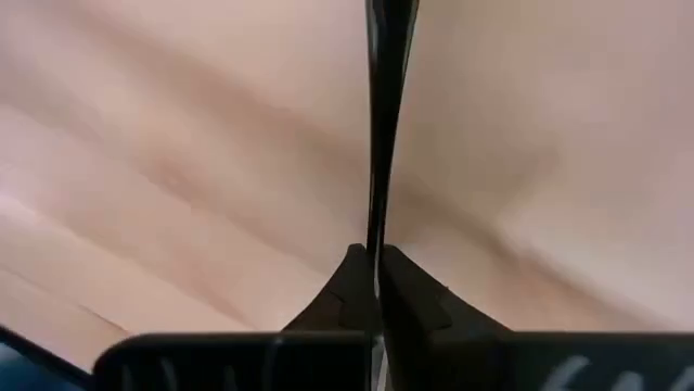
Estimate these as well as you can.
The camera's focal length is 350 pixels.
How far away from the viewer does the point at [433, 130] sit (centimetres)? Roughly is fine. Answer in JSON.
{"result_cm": 10}

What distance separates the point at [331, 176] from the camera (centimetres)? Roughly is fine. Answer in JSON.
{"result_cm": 11}

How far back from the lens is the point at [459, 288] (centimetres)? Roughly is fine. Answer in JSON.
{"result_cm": 11}

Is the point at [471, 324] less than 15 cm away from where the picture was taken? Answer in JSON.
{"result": true}

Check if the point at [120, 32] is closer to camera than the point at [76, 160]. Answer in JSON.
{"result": true}

